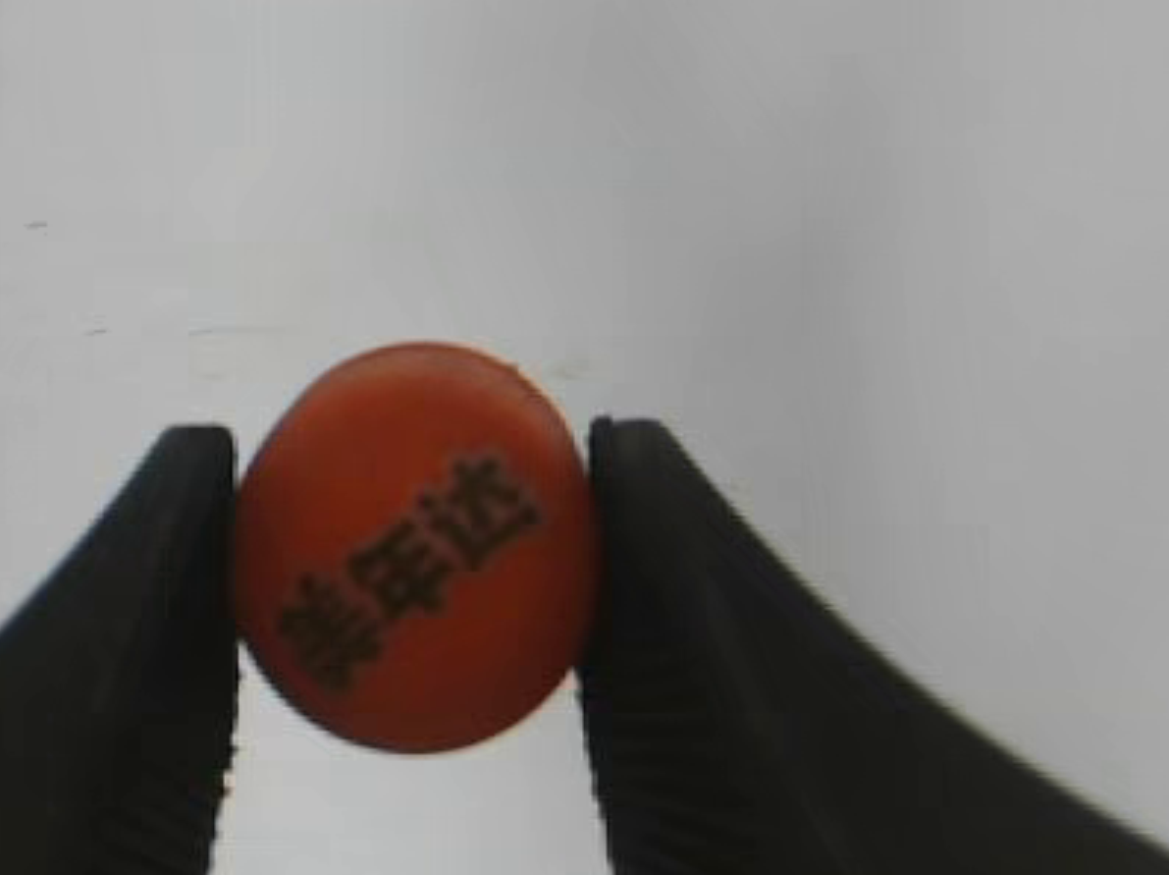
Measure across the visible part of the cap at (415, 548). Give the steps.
Real span ≈ 3.2 cm
Edge pixels: (415, 343), (415, 752)
Span in the image = 752 - 343 = 409 px
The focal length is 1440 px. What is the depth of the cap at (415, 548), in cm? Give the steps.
Depth = focal length * real span / span in the image = 1440 * 3.2 / 409 = 11.3 cm
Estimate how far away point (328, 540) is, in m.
0.110
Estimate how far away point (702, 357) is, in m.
0.380
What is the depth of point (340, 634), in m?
0.109
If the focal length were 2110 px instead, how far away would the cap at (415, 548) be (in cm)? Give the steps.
Depth = focal length * real span / span in the image = 2110 * 3.2 / 409 = 16.5 cm
